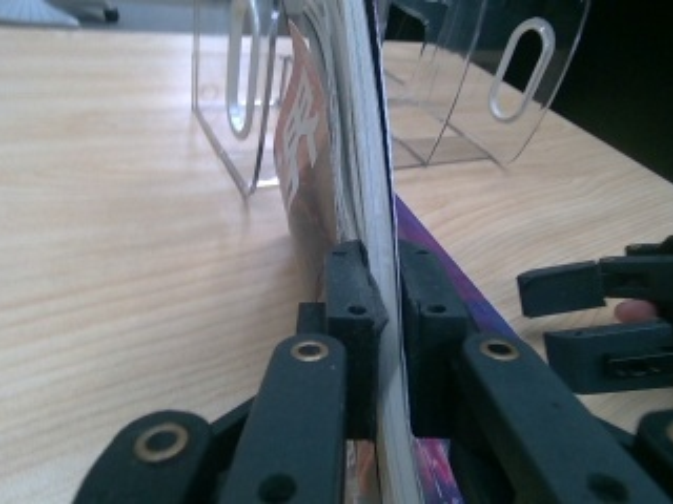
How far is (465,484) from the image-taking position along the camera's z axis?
72 mm

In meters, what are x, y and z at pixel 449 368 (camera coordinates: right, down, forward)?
(0.019, 0.020, 0.079)

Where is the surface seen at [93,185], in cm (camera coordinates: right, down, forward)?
(-14.3, -3.9, 26.5)

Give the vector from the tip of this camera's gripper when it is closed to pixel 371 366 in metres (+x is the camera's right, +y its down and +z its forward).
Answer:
(-0.002, 0.012, -0.035)

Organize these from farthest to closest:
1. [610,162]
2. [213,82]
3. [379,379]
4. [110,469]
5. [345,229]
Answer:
1. [610,162]
2. [213,82]
3. [345,229]
4. [379,379]
5. [110,469]

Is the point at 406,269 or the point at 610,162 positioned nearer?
the point at 406,269

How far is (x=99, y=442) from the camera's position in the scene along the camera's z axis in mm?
163

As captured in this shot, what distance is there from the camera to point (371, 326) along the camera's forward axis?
77 mm

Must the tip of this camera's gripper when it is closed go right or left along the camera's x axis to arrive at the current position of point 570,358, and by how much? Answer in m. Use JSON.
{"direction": "right", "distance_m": 0.077}

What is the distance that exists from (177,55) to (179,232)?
10.14 inches

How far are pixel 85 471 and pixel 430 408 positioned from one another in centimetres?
13.6

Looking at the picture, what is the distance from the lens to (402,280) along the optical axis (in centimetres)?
9.1

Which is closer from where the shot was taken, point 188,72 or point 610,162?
point 188,72

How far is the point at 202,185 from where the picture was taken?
289 millimetres

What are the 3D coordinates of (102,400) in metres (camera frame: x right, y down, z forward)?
(-0.091, 0.058, 0.175)

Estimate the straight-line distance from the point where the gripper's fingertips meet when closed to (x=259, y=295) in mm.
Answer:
129

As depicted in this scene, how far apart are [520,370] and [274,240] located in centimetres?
21.0

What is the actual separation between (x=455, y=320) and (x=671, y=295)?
0.186 metres

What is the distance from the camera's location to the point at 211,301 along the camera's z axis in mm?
223

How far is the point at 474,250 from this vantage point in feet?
0.994

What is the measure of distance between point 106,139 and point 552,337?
291 millimetres

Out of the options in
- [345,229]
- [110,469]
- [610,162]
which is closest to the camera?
[110,469]

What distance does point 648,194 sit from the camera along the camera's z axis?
1.445 ft

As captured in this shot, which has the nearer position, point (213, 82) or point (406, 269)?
point (406, 269)

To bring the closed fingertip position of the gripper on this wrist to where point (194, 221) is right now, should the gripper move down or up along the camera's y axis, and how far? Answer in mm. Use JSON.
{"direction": "up", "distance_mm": 25}

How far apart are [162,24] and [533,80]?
1.987m

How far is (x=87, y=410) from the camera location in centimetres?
17.0
